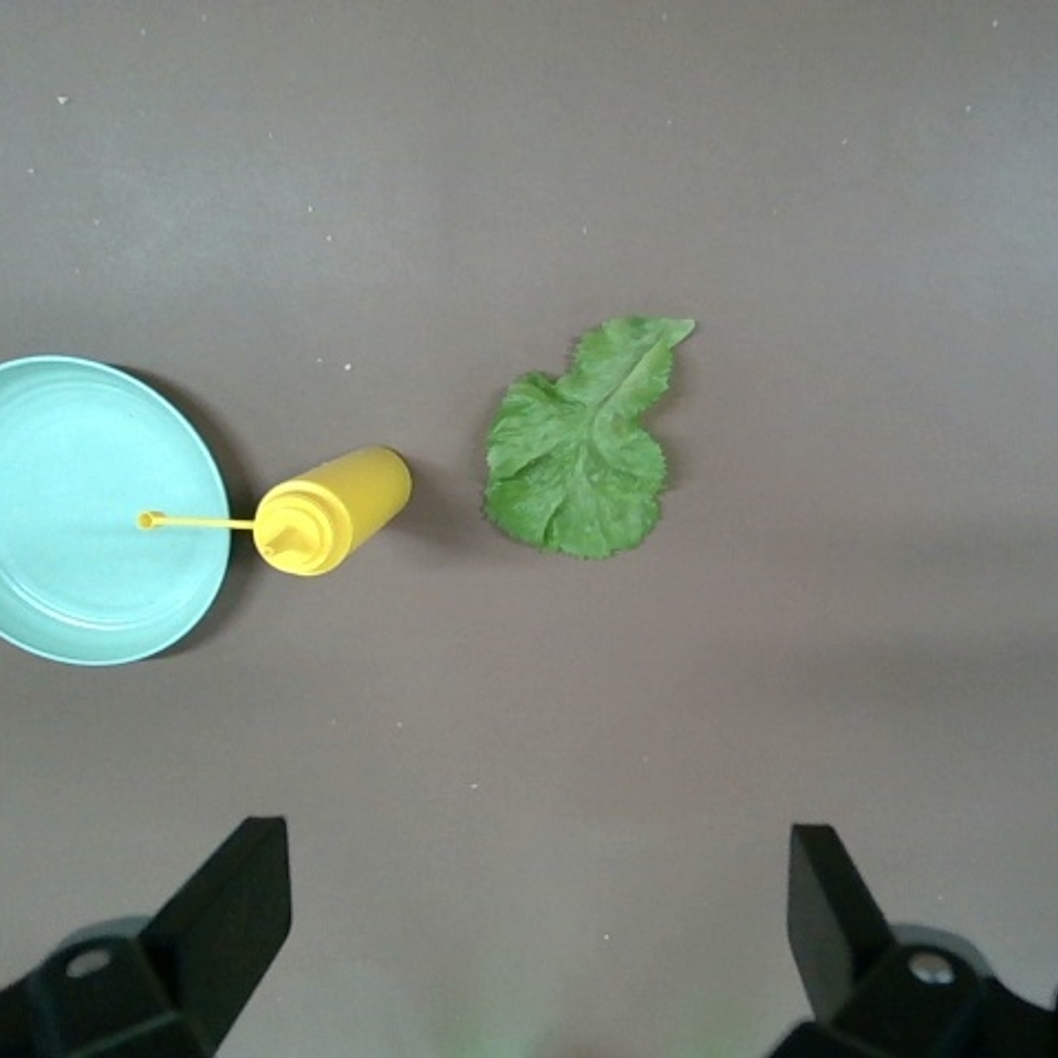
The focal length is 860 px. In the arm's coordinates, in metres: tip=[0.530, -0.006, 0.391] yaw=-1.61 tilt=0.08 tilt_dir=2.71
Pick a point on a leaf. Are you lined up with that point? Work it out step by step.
Leaf: at (576, 486)
Spot straight below the gripper: (598, 511)
Error right in the picture ≈ -0.014 m
Error up in the picture ≈ 0.017 m
Picture right, in the arm's axes = (cos(yaw), sin(yaw)) = (cos(-1.61), sin(-1.61)) = (-0.039, -0.999)
Picture up, in the arm's axes = (-sin(yaw), cos(yaw)) = (0.999, -0.039)
Move = error right * picture right + error up * picture up = -0.014 * (-0.039, -0.999) + 0.017 * (0.999, -0.039) = (0.018, 0.013) m
Goal = tip + move = (0.530, -0.006) + (0.018, 0.013) = (0.548, 0.007) m
Distance to move = sqrt(0.018^2 + 0.013^2) = 0.022 m
Lined up (within 0.02 m)? 0.022 >= 0.02, so no
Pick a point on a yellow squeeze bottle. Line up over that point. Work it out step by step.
Yellow squeeze bottle: at (316, 516)
Spot straight below the gripper: (598, 511)
Error right in the picture ≈ -0.129 m
Error up in the picture ≈ 0.023 m
Picture right, in the arm's axes = (cos(yaw), sin(yaw)) = (cos(-1.61), sin(-1.61)) = (-0.039, -0.999)
Picture up, in the arm's axes = (-sin(yaw), cos(yaw)) = (0.999, -0.039)
Move = error right * picture right + error up * picture up = -0.129 * (-0.039, -0.999) + 0.023 * (0.999, -0.039) = (0.028, 0.128) m
Goal = tip + move = (0.530, -0.006) + (0.028, 0.128) = (0.558, 0.122) m
Distance to move = sqrt(0.028^2 + 0.128^2) = 0.131 m
Lined up already (within 0.02 m)? 0.131 >= 0.02, so no
